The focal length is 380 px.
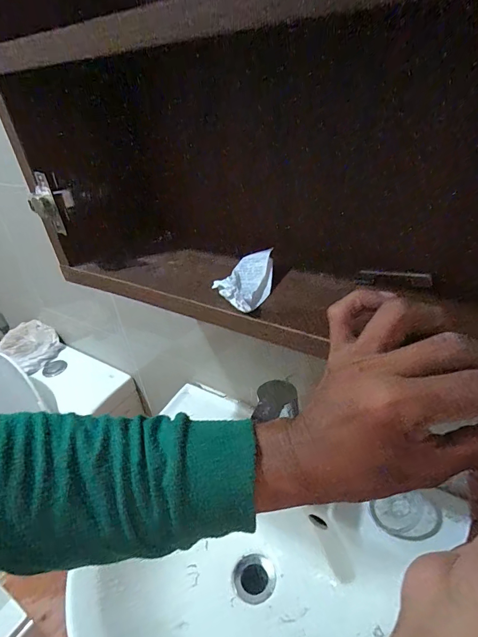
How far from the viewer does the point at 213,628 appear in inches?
19.62

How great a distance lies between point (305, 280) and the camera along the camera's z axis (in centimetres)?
35.0

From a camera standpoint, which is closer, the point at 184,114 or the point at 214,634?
the point at 184,114

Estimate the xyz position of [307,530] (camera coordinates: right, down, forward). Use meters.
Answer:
(0.103, 0.322, 0.575)

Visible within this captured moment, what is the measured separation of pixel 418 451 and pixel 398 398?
0.039m

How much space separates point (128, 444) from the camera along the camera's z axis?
0.236m

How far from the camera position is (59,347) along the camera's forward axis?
90.5 cm

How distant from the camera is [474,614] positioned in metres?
0.163

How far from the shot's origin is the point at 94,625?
0.436m

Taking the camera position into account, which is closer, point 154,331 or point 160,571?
point 160,571

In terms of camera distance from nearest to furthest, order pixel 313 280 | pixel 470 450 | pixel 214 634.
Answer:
pixel 470 450, pixel 313 280, pixel 214 634

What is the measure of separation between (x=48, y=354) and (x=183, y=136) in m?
0.691

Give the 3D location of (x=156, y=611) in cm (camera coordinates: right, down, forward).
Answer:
(-11.0, 38.9, 50.2)

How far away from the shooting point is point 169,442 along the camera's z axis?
24.0 cm

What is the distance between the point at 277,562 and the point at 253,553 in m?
0.038

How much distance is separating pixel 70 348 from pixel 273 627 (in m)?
0.707

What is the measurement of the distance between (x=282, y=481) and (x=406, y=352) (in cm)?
10.8

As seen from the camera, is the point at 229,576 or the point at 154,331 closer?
the point at 229,576

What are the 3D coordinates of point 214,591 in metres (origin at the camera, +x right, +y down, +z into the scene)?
(-0.034, 0.387, 0.535)

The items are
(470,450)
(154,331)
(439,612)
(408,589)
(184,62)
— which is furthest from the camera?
(154,331)

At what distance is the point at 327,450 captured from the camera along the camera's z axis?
8.72 inches

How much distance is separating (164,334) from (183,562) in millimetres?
535

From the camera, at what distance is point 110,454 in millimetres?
230
